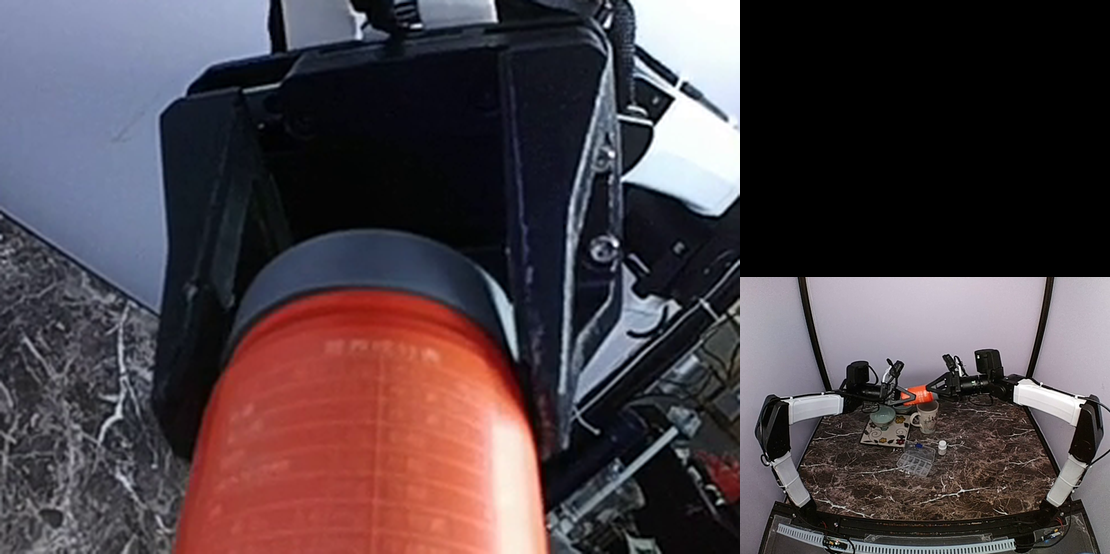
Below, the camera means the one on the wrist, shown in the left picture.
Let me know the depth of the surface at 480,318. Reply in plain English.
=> The camera depth at the surface at 480,318 is 11.4 centimeters.
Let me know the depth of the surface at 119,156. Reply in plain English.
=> From the viewpoint of this photo, the surface at 119,156 is 70.1 centimeters away.
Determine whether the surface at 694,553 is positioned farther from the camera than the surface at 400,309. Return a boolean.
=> true
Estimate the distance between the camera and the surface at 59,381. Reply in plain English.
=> Measured from the camera, the surface at 59,381 is 53.4 centimeters away.
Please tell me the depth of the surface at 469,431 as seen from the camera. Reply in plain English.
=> The surface at 469,431 sits 9.4 centimeters from the camera.
